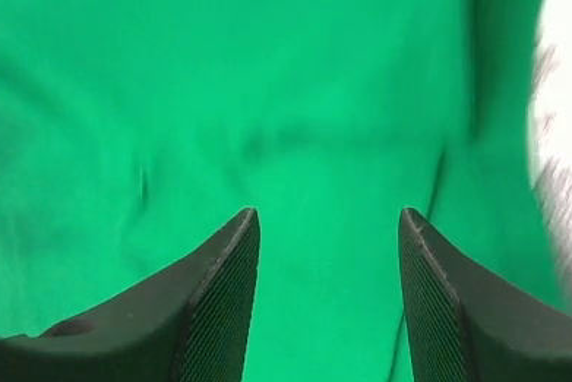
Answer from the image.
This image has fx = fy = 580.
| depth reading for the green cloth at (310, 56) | 24.3 cm |
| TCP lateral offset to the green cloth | 0.8 cm left |
